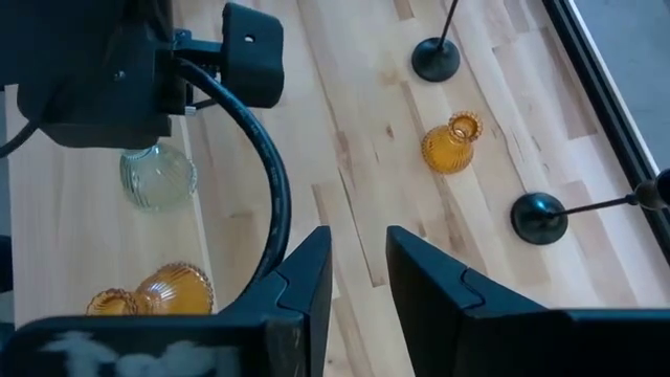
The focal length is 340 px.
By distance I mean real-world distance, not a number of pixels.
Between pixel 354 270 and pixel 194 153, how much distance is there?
0.289m

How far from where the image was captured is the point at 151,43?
15.4 cm

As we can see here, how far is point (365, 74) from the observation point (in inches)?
19.91

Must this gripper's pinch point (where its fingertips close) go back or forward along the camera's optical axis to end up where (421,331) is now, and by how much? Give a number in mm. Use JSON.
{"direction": "back", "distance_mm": 30}

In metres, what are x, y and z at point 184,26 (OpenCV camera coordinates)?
(-0.243, -0.262, 0.550)

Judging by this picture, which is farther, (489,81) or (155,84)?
(489,81)

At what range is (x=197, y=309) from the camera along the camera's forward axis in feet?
0.991

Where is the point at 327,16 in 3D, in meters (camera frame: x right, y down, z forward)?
(-0.011, -0.269, 0.532)

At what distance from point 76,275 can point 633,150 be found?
661 mm

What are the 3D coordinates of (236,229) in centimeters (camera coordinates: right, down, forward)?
(-13.7, 5.9, 47.6)

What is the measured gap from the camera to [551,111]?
469 millimetres

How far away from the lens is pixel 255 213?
0.478 m

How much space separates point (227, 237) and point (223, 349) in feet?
1.527

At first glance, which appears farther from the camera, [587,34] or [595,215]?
[587,34]

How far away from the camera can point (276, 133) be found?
50.0cm

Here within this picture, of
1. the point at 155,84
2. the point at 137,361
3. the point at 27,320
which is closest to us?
the point at 137,361

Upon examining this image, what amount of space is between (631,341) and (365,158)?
449 mm

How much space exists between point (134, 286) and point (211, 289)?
0.255ft

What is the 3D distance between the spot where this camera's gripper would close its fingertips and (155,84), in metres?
0.121

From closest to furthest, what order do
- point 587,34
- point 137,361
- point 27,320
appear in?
point 137,361 → point 27,320 → point 587,34

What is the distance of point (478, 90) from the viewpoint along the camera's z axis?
485 millimetres

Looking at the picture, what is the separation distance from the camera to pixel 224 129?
0.509 meters

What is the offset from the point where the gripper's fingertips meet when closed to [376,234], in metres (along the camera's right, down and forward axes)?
(0.046, 0.043, 0.349)

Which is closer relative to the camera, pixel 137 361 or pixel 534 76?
pixel 137 361

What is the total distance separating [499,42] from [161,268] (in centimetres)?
52.9

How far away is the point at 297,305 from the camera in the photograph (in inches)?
2.39

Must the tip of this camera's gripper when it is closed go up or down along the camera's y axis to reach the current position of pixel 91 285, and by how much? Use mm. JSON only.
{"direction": "down", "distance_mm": 76}
